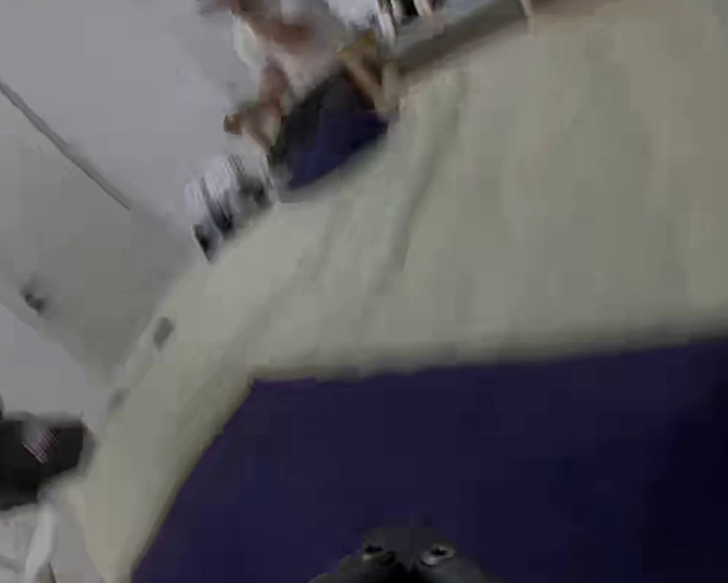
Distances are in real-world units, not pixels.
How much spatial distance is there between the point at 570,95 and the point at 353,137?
0.401 m

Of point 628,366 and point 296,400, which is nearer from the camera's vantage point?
point 628,366

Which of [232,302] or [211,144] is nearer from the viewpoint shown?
[232,302]

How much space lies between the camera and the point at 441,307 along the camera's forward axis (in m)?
0.243

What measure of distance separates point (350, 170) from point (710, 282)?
0.525 meters

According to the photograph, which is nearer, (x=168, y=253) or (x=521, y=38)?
(x=521, y=38)

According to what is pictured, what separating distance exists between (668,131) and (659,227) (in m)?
0.091

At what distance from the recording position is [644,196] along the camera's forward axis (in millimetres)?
184

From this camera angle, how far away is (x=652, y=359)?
13.2 centimetres

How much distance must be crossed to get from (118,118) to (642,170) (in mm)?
2739

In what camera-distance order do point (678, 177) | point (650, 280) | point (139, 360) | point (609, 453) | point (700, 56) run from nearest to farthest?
point (609, 453)
point (650, 280)
point (678, 177)
point (700, 56)
point (139, 360)

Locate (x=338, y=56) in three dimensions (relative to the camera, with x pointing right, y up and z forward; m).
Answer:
(-0.091, 0.703, 1.121)

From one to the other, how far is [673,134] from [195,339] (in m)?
0.659

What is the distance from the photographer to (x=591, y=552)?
4.16 inches

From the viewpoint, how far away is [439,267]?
273 mm

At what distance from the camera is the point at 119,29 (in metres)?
2.195

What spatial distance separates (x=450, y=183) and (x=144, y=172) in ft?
7.884

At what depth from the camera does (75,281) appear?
183.1cm

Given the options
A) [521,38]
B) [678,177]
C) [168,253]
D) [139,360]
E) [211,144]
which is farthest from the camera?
[211,144]

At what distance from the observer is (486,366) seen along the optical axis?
191 millimetres

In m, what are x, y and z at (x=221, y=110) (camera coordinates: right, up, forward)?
(-1.019, 1.289, 2.676)

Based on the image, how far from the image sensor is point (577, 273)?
0.611 ft

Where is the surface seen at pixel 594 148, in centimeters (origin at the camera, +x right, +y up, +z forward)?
(15.2, 10.1, 24.1)
